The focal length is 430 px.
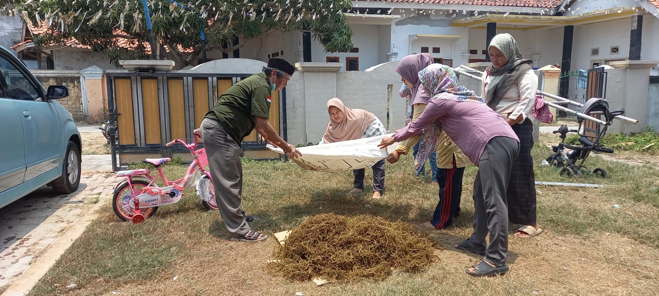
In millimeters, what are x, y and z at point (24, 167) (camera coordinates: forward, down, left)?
(4137, 185, 2943)

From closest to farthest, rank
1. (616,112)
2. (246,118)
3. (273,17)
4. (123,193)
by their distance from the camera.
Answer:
(246,118), (123,193), (616,112), (273,17)

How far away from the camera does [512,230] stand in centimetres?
408

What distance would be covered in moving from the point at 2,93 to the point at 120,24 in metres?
8.26

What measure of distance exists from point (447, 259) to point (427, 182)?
2.66 m

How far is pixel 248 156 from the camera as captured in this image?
7645mm

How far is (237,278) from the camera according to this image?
3123mm

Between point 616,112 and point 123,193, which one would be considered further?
point 616,112

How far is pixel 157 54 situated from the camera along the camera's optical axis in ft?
40.0

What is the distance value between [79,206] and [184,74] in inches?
115

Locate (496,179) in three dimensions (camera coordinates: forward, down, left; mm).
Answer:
(3010, 224, -1174)

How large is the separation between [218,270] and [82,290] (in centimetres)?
91

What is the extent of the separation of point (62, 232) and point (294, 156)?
8.05 ft

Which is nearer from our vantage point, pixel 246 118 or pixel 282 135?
pixel 246 118

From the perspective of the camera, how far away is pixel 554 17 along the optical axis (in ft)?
57.2

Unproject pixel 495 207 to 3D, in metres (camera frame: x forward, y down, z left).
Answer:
(3.01, 0.42, -1.17)

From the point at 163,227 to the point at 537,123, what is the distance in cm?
862

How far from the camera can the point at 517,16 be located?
55.9 ft

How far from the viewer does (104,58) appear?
17531 mm

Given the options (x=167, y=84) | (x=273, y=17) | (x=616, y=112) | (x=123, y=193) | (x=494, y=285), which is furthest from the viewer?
(x=273, y=17)

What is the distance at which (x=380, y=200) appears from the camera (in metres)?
5.12

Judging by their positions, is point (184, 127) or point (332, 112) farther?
point (184, 127)

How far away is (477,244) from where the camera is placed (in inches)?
135
